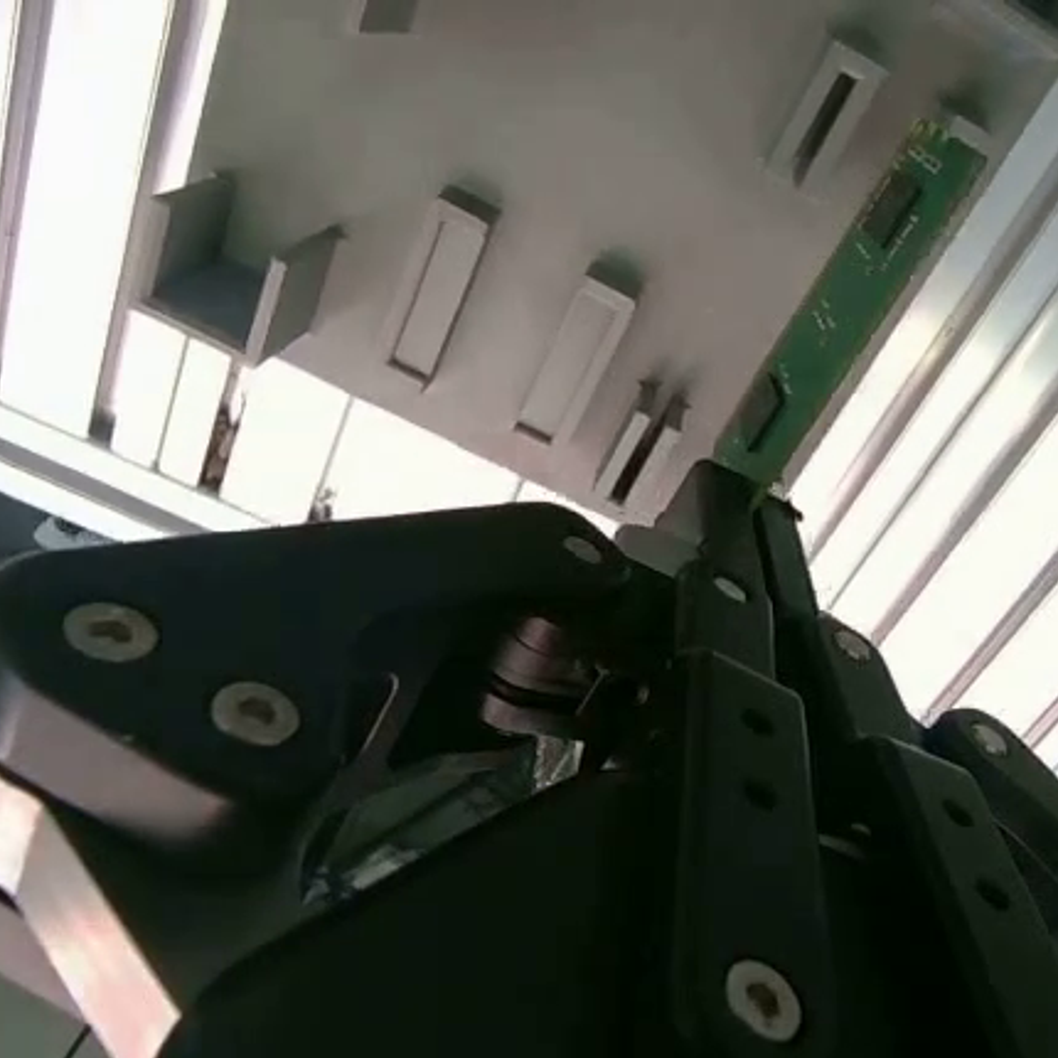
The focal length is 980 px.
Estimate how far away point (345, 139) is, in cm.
27.6
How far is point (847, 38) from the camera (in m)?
0.256
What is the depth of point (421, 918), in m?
0.068
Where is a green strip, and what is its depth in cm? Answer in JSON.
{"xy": [923, 190], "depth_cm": 16.2}
